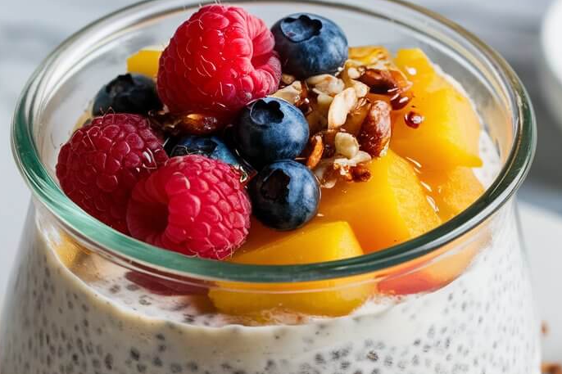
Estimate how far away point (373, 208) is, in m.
0.52
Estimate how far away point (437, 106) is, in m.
0.54
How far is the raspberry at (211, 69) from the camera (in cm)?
53.4
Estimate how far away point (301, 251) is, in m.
0.51
